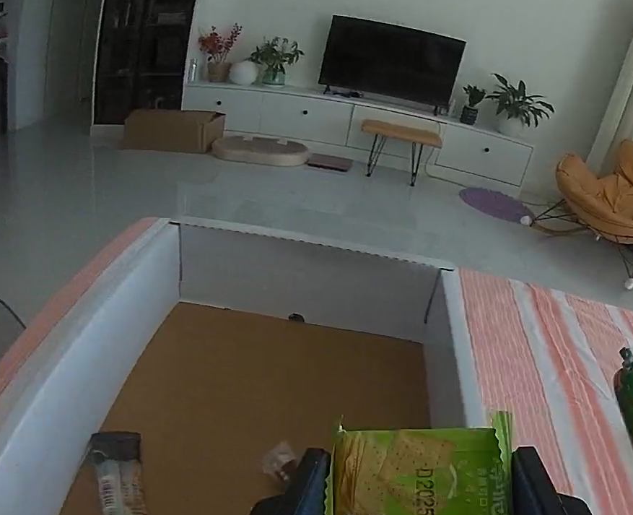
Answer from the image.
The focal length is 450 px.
Behind pixel 302,510, at a greater camera distance, sits pixel 212,132, by 2596 mm.
In camera coordinates, pixel 282,58 has a depth of 2740 mm.
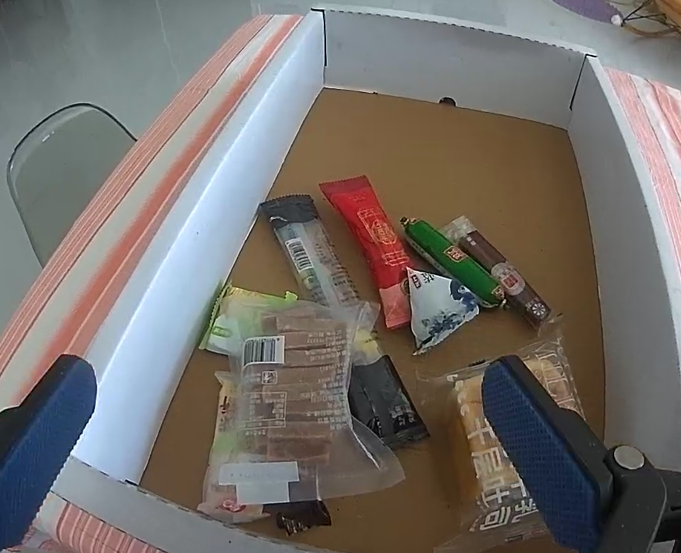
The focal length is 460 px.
Behind pixel 523,375, at a greater camera distance, sits pixel 336,420, by 138 mm.
In camera coordinates, pixel 600,145 has a depth of 349 mm.
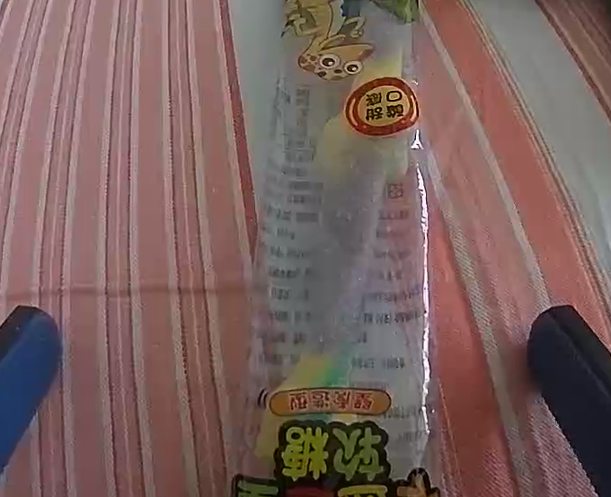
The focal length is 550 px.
Behind pixel 413,454, at a greater camera distance, sits pixel 152,152, by 44 mm.
In camera coordinates, pixel 209,464 has a depth of 103 mm.
